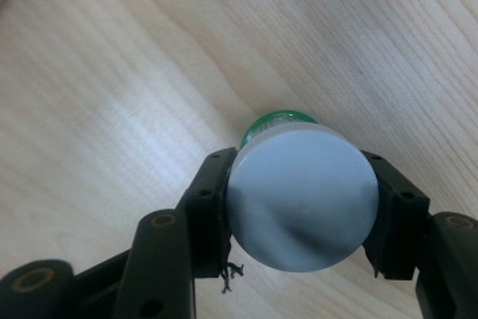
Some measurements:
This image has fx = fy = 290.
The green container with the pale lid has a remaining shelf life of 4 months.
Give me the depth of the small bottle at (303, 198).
7.7 cm
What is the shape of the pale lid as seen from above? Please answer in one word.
Round
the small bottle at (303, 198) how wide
4.1 cm
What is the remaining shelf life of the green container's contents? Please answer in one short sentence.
The remaining shelf life is 4 months.
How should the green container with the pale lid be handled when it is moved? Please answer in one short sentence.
It should be gripped firmly by its sides and kept upright.
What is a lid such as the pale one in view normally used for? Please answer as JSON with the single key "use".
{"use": "closing a container"}
